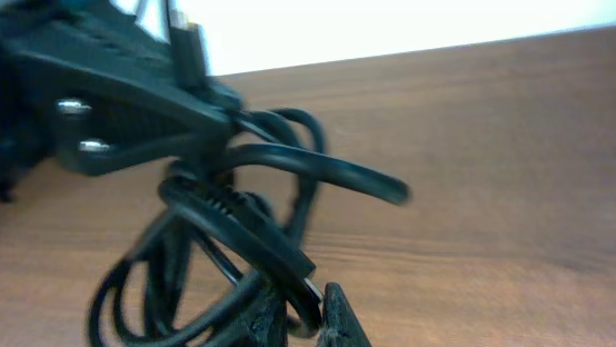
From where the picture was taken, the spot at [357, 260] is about 17.0 in away.
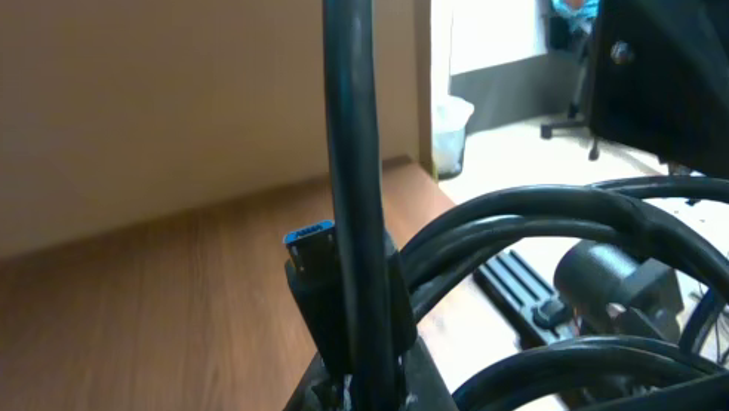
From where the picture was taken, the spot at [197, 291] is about 25.4 in away.
